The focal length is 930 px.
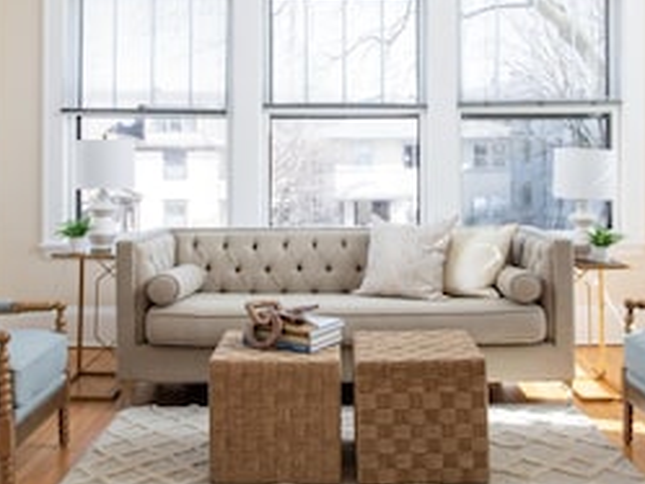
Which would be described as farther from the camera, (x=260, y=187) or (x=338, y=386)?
(x=260, y=187)

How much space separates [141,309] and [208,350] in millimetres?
384

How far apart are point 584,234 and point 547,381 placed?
3.22ft

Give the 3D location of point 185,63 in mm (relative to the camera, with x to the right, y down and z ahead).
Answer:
(-881, -1157, 5969)

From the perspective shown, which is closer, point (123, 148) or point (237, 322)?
point (237, 322)

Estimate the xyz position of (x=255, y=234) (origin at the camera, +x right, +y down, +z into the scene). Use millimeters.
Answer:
(-373, -53, 5266)

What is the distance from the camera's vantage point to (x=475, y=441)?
11.6 feet

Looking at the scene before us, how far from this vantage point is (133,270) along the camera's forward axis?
4.53m

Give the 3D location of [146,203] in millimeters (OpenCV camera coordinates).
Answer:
(-1131, -262, 6078)

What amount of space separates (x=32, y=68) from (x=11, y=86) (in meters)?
0.17

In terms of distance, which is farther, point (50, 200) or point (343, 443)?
point (50, 200)

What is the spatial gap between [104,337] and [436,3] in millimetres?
2980

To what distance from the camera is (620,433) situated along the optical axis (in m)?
4.21

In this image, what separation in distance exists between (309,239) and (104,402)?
53.7 inches

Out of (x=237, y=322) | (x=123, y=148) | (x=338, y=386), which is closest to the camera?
(x=338, y=386)

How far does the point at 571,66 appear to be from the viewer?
5.85 metres

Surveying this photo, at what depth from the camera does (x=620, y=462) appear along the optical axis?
379cm

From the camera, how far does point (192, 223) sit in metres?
6.07

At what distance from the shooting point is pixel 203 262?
519 centimetres

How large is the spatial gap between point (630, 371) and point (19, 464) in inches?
99.9

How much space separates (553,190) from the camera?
5.57 m

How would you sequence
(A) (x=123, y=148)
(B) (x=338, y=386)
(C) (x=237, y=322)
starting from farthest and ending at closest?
(A) (x=123, y=148) → (C) (x=237, y=322) → (B) (x=338, y=386)

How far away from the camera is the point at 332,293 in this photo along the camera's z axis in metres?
5.13
